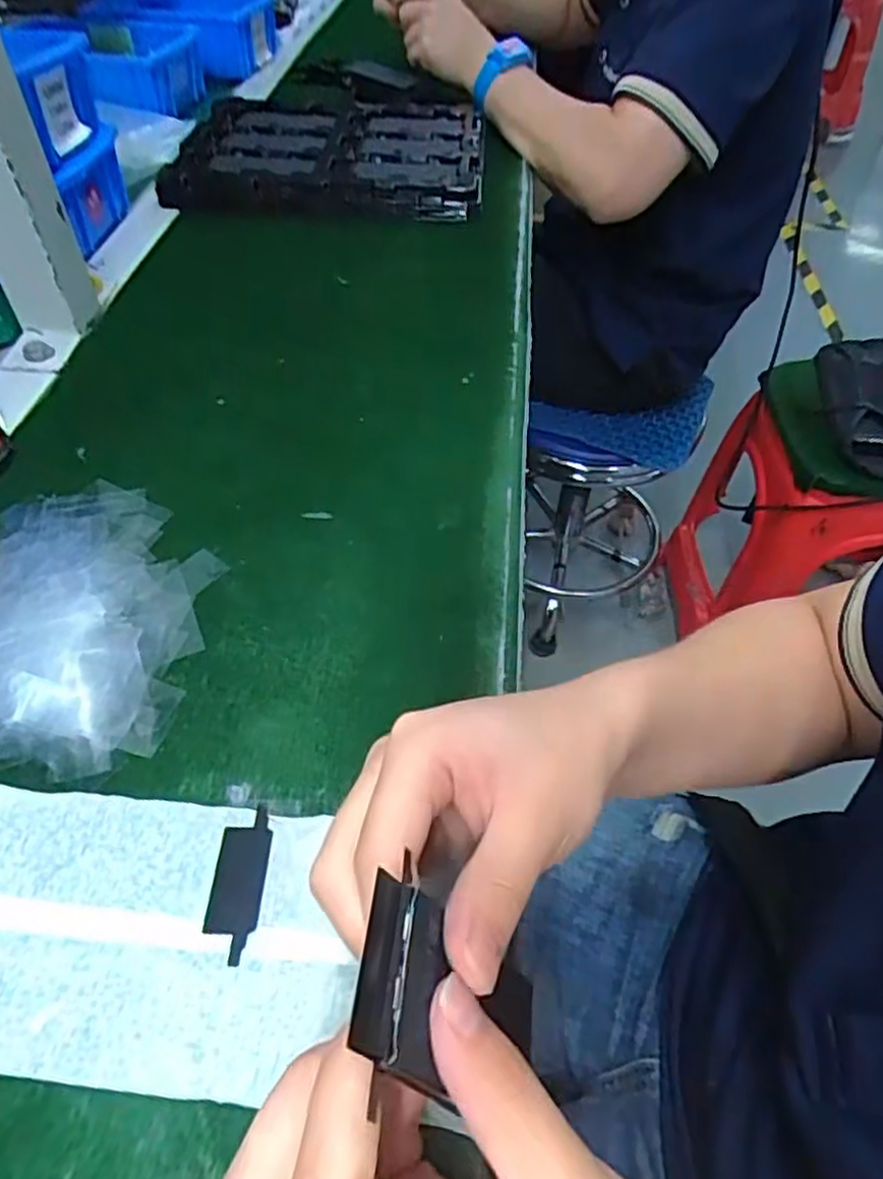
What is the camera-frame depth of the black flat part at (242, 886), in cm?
26.0
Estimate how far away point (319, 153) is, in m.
0.63
